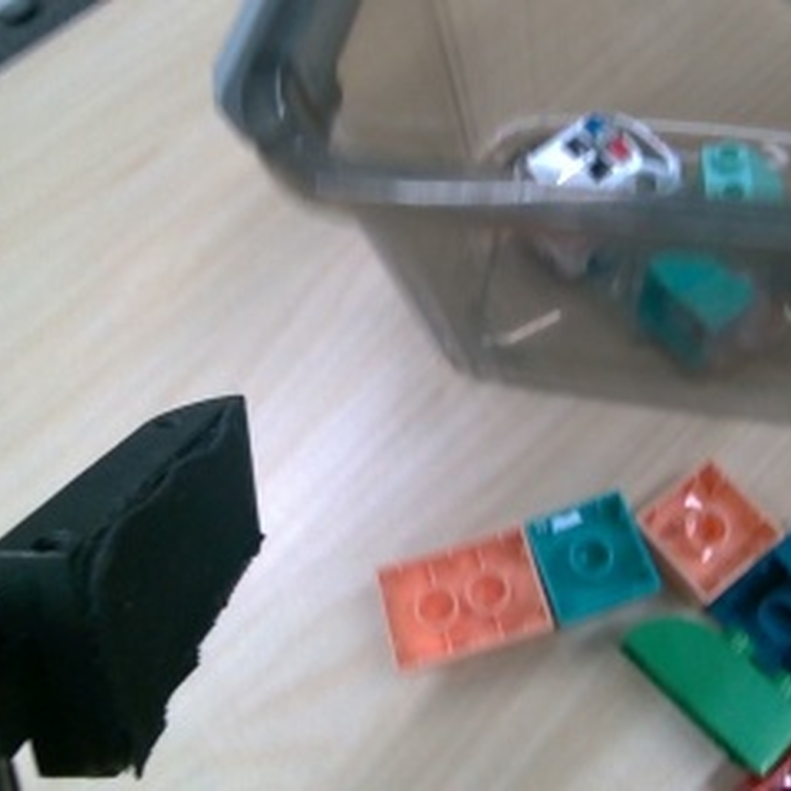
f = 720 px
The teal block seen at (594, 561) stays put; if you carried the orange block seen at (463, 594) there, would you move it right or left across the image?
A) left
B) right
B
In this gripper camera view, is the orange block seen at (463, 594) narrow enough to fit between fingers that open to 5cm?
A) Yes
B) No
A
